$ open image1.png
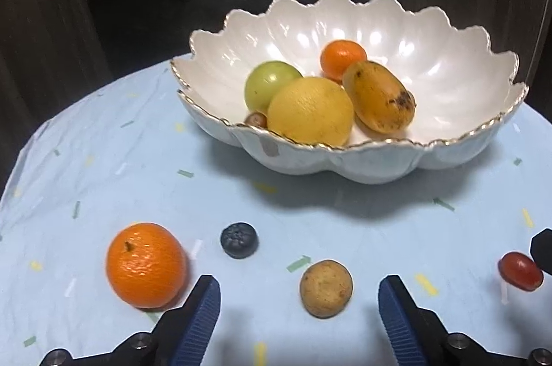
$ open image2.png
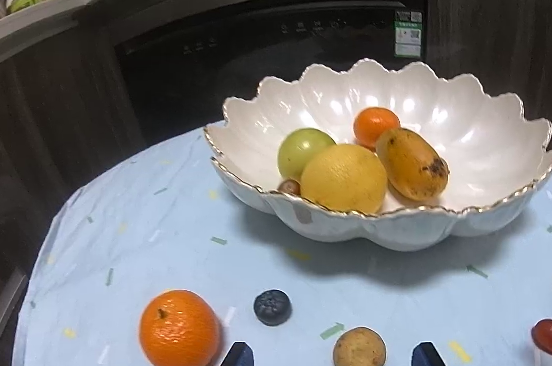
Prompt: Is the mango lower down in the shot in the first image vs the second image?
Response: No

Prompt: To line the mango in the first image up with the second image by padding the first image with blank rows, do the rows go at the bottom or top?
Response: Top

